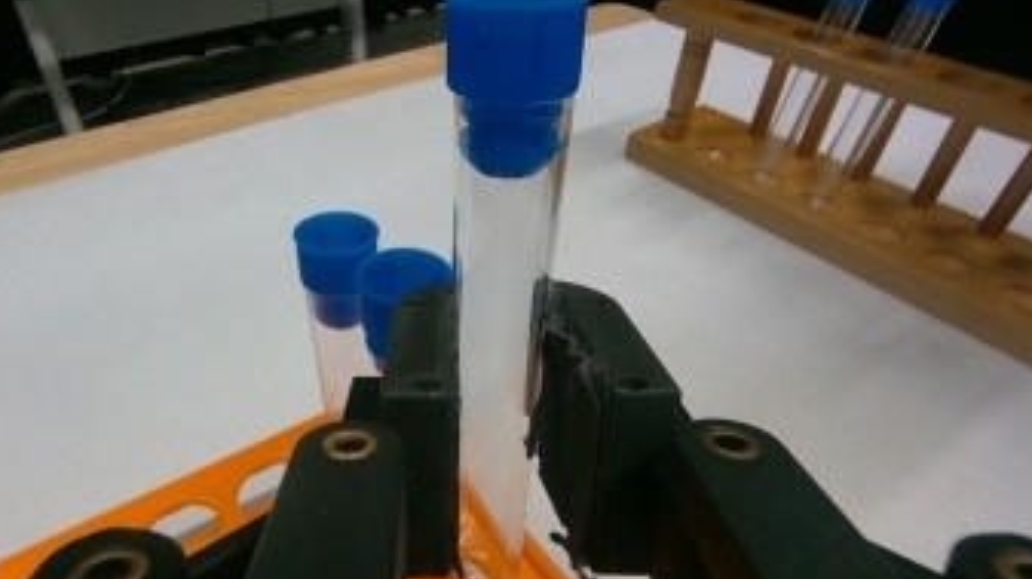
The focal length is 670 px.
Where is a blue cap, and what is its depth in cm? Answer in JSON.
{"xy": [402, 271], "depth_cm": 9.9}
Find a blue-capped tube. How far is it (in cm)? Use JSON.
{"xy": [516, 19], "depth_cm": 5.9}
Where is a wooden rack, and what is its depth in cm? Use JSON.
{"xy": [999, 283], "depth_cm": 27.6}
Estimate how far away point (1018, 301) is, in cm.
26.7
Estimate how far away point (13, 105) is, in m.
1.84
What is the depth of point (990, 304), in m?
0.27
